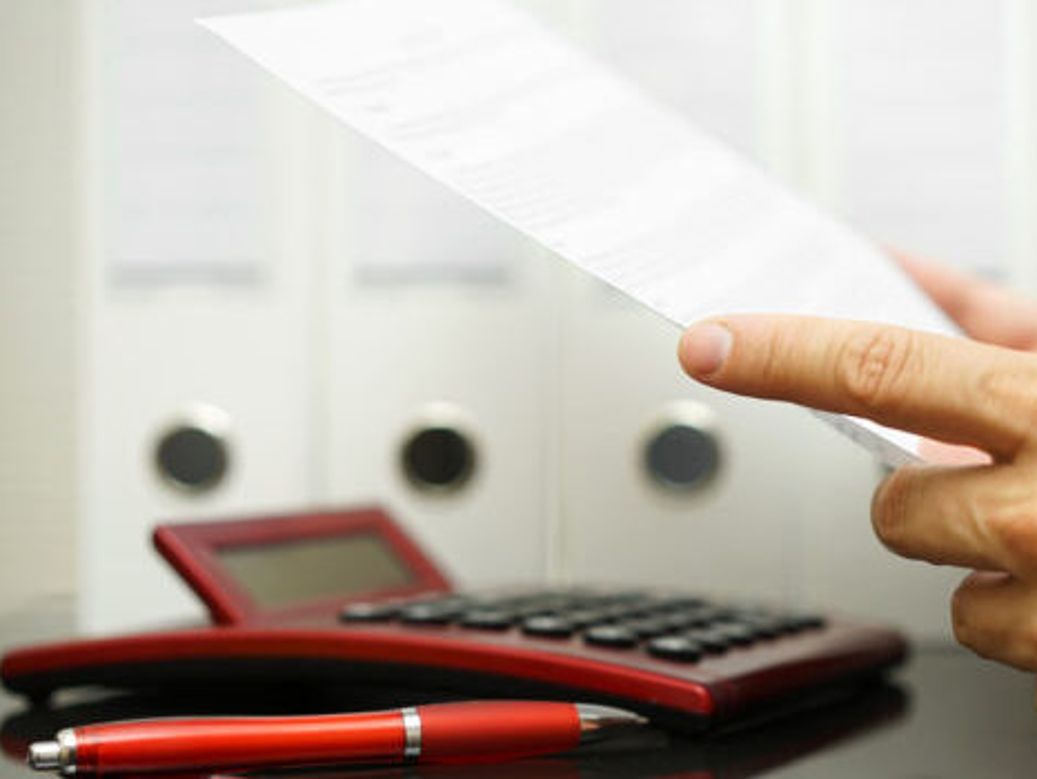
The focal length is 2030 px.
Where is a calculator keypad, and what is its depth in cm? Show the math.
Location: (597, 622)
Edges: (343, 608), (820, 626)
Size in the image = sqrt((820 - 343)^2 + (626 - 608)^2) = 477 px
Actual size ≈ 9.8 cm
Distance from the camera = focal length * actual size / size in the image = 2030 * 9.8 / 477 = 41.7 cm
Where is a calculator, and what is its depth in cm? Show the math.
Location: (459, 635)
Edges: (5, 655), (900, 662)
Size in the image = sqrt((900 - 5)^2 + (662 - 655)^2) = 895 px
Actual size ≈ 18.2 cm
Distance from the camera = focal length * actual size / size in the image = 2030 * 18.2 / 895 = 41.3 cm
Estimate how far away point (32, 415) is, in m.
0.511
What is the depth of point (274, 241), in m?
0.506
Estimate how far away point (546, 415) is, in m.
0.510
